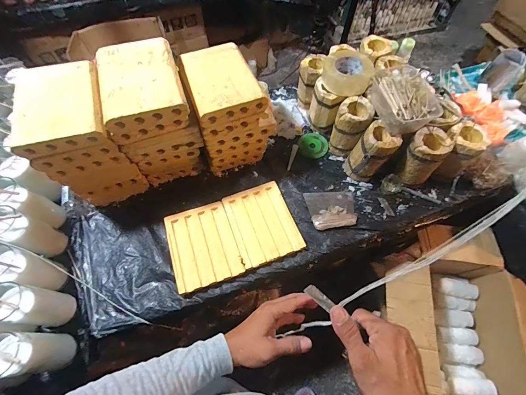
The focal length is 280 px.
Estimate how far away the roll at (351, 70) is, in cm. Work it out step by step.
Edges: (321, 73), (374, 72)
Physical span ≈ 14.6 cm
Apparent span = sqrt((374 - 321)^2 + (73 - 72)^2) = 53 px
Depth = focal length * physical span / apparent span = 280 * 14.6 / 53 = 77.1 cm
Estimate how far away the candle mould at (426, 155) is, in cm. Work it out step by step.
Edges: (443, 131), (402, 182)
Physical span ≈ 17.5 cm
Apparent span = sqrt((443 - 402)^2 + (182 - 131)^2) = 65 px
Depth = focal length * physical span / apparent span = 280 * 17.5 / 65 = 75.4 cm
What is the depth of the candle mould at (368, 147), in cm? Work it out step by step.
Edges: (387, 130), (350, 177)
Physical span ≈ 16.2 cm
Apparent span = sqrt((387 - 350)^2 + (177 - 130)^2) = 60 px
Depth = focal length * physical span / apparent span = 280 * 16.2 / 60 = 75.6 cm
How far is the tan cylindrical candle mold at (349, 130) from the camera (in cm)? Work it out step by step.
Edges: (367, 99), (329, 151)
Physical span ≈ 18.4 cm
Apparent span = sqrt((367 - 329)^2 + (151 - 99)^2) = 64 px
Depth = focal length * physical span / apparent span = 280 * 18.4 / 64 = 80.5 cm
